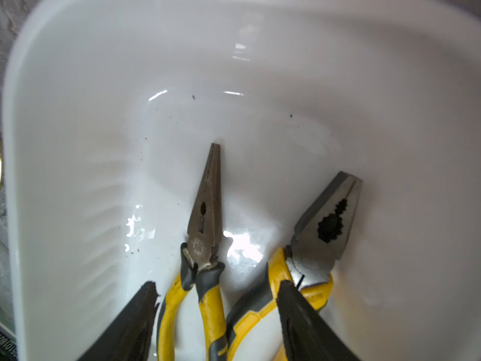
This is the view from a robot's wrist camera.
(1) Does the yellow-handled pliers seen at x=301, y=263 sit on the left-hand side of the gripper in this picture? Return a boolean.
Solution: false
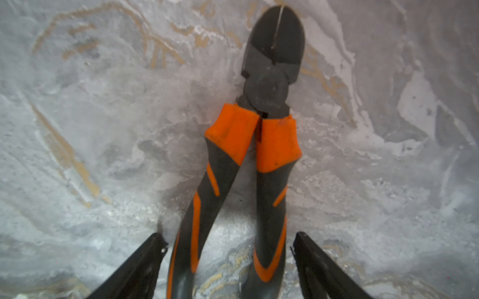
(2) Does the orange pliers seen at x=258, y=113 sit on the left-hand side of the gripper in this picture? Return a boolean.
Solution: false
